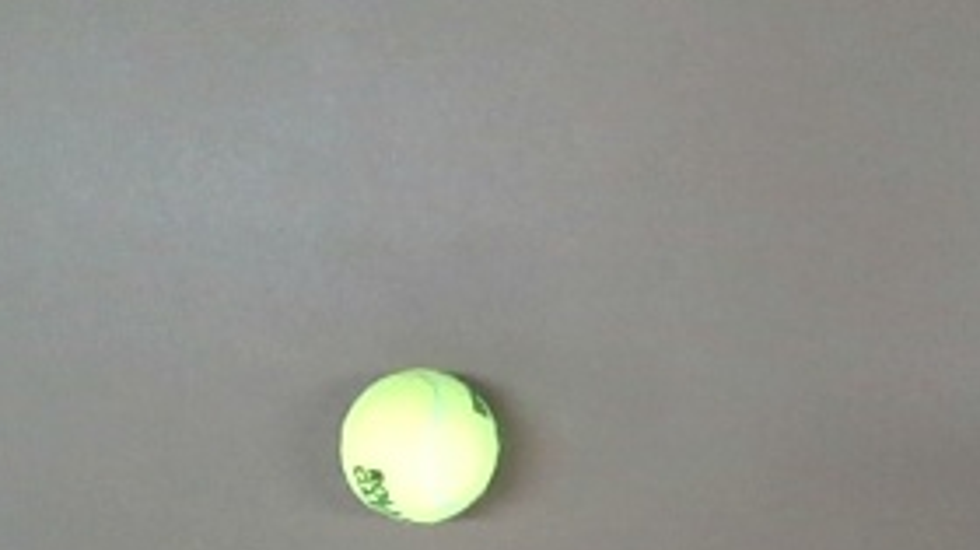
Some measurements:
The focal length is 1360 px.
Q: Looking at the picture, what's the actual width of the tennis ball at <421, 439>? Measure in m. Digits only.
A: 0.066
